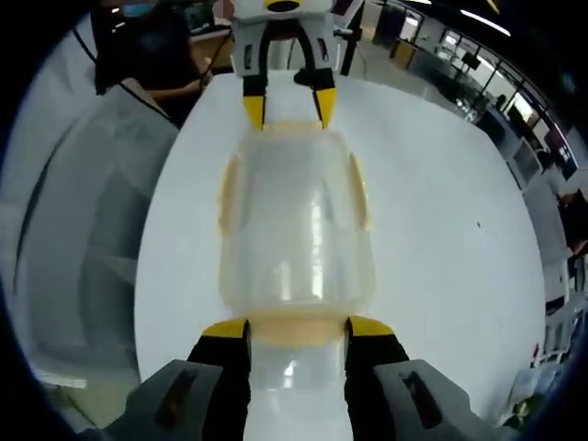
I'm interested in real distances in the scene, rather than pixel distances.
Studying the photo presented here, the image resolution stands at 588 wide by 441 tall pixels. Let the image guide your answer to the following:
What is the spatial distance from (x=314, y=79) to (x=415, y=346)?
330 mm

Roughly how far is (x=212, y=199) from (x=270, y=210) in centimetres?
9.7

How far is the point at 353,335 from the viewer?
83mm

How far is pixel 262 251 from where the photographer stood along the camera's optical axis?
0.592 ft

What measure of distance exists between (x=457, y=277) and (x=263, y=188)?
31.7cm

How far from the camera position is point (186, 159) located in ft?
0.876

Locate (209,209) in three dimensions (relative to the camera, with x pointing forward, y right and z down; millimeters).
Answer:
(234, -112, -21)

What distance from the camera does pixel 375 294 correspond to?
0.681 ft

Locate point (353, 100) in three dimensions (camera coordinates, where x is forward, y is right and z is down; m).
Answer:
(0.382, 0.135, -0.300)

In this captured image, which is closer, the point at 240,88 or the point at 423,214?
the point at 423,214

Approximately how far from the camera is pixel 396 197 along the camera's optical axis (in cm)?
26.9

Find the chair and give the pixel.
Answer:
[73, 230]

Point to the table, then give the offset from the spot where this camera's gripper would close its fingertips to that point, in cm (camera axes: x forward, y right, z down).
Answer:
[441,240], offset (11.9, 21.8, -3.3)

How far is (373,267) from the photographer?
0.725ft

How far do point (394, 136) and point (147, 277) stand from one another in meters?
0.490

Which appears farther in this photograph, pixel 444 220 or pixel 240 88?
pixel 240 88

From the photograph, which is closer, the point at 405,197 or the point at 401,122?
the point at 405,197

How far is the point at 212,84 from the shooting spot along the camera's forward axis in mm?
382

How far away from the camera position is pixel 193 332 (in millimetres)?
172
